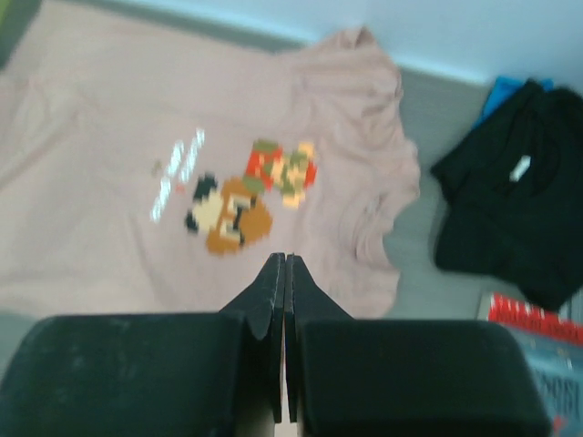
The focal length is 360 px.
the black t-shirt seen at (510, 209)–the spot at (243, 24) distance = 475 mm
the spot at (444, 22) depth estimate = 477 mm
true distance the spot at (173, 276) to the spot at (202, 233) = 65 mm
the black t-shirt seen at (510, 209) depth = 441 mm
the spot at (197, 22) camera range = 560 mm
